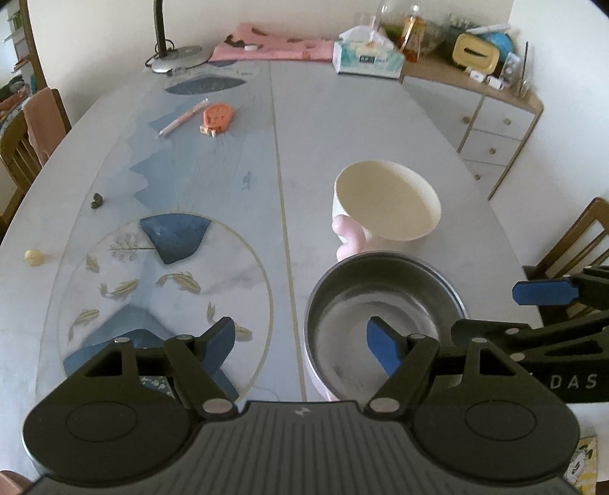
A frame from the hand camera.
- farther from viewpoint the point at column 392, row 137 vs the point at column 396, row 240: The point at column 392, row 137.
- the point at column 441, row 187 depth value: 37.4 cm.
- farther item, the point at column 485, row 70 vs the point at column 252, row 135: The point at column 485, row 70.
